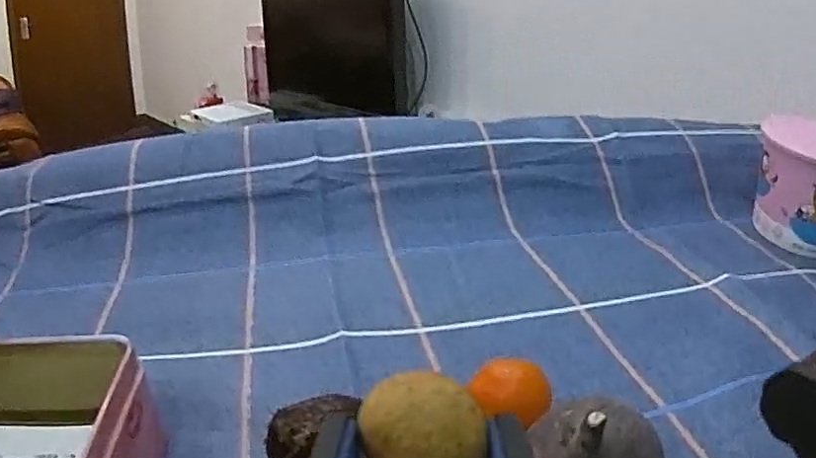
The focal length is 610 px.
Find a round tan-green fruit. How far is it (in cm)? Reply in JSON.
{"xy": [424, 430], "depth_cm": 10.9}
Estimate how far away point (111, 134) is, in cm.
391.4
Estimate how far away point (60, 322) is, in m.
0.311
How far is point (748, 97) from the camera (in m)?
1.011
